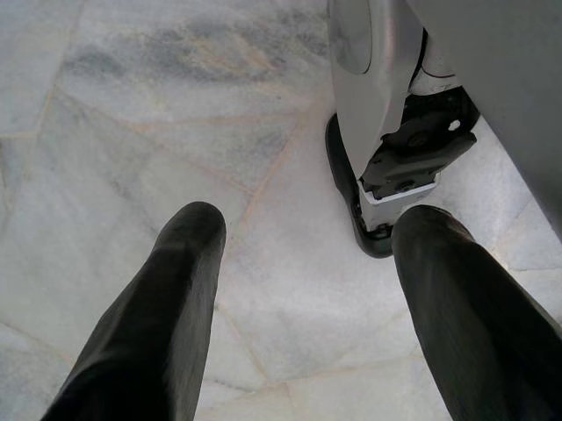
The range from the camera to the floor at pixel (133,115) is 0.498 m.
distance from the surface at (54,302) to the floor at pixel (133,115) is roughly 0.331 m
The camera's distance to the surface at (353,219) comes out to 0.464 m.
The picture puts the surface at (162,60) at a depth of 0.479 m.
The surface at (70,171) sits 0.524 m from the camera.
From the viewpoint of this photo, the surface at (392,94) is 0.167 m away.
